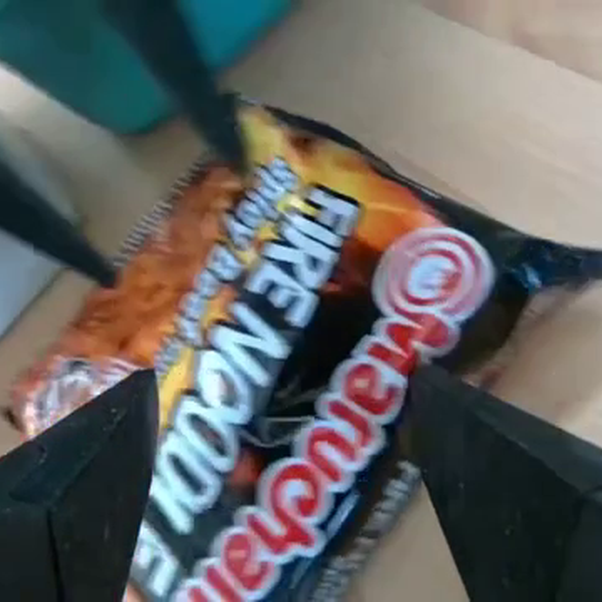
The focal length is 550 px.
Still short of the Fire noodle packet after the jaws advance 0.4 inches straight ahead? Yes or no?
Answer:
Yes
